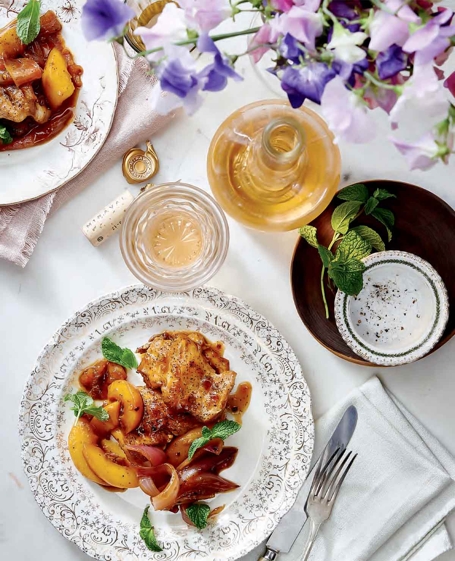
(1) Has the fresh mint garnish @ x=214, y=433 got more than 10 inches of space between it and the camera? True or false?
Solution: true
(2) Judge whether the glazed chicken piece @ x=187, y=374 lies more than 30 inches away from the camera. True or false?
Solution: false
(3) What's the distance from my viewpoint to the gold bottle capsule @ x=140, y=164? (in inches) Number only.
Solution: 26.9
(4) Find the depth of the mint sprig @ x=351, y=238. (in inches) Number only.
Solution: 25.1
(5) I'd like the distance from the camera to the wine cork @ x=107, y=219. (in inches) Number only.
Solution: 26.5
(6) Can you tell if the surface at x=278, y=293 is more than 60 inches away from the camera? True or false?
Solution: false
